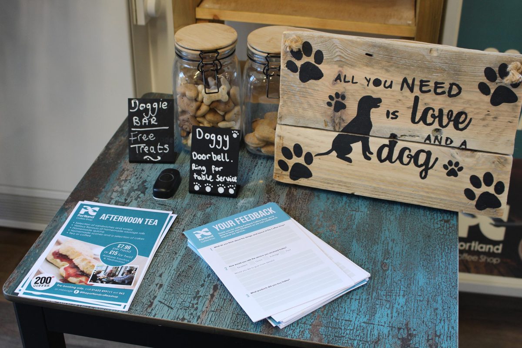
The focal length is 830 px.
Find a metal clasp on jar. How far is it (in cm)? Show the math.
Position in the image: (272, 75)
Endpoints: (272, 54), (272, 97)
Size in pixels = 97 - 54 = 43 px
Real size ≈ 6.5 cm
Distance from the camera = focal length × real size / size in pixels = 830 × 6.5 / 43 = 125.5 cm
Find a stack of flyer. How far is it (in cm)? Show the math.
Position in the image: (275, 264)
Endpoints: (184, 232), (359, 286)
Size in pixels = √((359 - 184)² + (286 - 232)²) = 183 px
Real size ≈ 24.6 cm
Distance from the camera = focal length × real size / size in pixels = 830 × 24.6 / 183 = 111.6 cm
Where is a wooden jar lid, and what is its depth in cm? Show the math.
Position in the image: (205, 37)
Endpoints: (174, 39), (237, 36)
Size in pixels = √((237 - 174)² + (39 - 36)²) = 63 px
Real size ≈ 9.5 cm
Distance from the camera = focal length × real size / size in pixels = 830 × 9.5 / 63 = 125.2 cm
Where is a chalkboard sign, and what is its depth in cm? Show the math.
Position in the image: (214, 161)
Endpoints: (214, 127), (214, 194)
Size in pixels = 194 - 127 = 67 px
Real size ≈ 9.9 cm
Distance from the camera = focal length × real size / size in pixels = 830 × 9.9 / 67 = 122.6 cm
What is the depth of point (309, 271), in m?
1.11
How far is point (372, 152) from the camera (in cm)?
119.5
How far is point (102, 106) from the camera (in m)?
1.65
